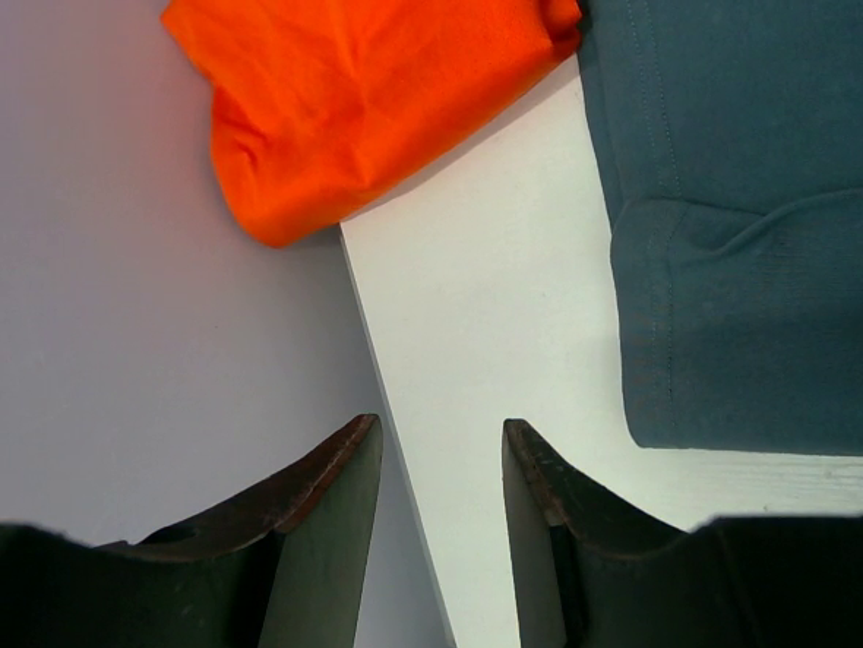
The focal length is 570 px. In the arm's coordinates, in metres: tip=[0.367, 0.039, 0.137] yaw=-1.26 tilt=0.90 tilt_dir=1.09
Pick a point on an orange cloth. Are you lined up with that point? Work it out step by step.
Orange cloth: pixel (343, 94)
Spot straight below the gripper: (645, 340)
Offset right in the image ≈ -0.163 m
Offset up in the image ≈ 0.106 m
Image right, in the arm's axes = (cos(yaw), sin(yaw)) = (cos(-1.26), sin(-1.26)) = (0.306, -0.952)
Image up, in the arm's axes = (-sin(yaw), cos(yaw)) = (0.952, 0.306)
Move = offset right × image right + offset up × image up = -0.163 × (0.306, -0.952) + 0.106 × (0.952, 0.306) = (0.051, 0.188) m
New position = tip + move = (0.367, 0.039) + (0.051, 0.188) = (0.418, 0.227) m
Distance to move = √(0.051² + 0.188²) = 0.195 m
Lined up (within 0.02 m)? 0.195 ≥ 0.02, so no
